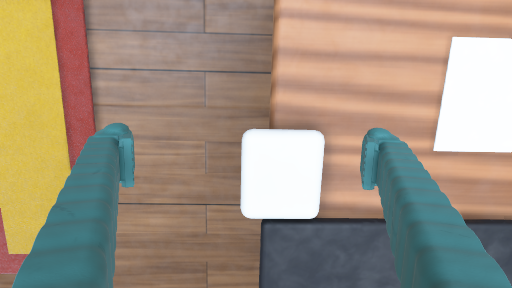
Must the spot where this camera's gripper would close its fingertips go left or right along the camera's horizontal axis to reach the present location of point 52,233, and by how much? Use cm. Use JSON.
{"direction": "left", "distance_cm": 6.0}

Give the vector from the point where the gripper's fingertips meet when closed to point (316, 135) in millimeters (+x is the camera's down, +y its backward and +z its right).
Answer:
(-20, -230, 98)

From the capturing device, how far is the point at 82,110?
1.25 metres

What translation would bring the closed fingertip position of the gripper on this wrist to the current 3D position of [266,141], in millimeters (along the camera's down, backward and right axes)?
(-11, -225, 22)

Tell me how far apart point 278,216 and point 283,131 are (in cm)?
13.9

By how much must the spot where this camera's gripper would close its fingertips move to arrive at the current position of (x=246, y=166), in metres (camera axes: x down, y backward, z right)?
(0.028, -0.236, -0.009)

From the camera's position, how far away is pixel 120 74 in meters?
1.25

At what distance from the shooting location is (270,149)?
0.53m

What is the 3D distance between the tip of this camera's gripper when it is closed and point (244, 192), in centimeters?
26.0

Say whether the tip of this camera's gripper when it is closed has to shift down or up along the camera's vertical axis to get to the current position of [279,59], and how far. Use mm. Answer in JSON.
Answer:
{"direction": "up", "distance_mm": 135}

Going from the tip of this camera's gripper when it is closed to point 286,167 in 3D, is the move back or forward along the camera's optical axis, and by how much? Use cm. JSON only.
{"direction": "forward", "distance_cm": 23.6}

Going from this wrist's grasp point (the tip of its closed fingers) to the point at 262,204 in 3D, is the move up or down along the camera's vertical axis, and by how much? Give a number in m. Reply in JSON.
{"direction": "down", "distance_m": 0.089}

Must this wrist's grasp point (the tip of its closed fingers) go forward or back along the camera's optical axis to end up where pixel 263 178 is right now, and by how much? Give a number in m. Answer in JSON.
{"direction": "forward", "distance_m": 0.240}

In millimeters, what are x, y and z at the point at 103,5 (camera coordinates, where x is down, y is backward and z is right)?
(-469, -1184, -516)

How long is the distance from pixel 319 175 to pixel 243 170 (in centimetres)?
11.9

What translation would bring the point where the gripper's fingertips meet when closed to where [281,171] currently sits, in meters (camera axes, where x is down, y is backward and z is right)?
(0.036, -0.238, 0.045)

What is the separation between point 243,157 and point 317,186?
126 millimetres

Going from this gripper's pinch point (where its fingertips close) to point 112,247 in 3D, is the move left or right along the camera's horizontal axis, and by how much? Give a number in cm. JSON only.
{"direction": "left", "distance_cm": 5.1}

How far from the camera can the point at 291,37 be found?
522mm

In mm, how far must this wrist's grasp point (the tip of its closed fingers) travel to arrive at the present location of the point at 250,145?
226
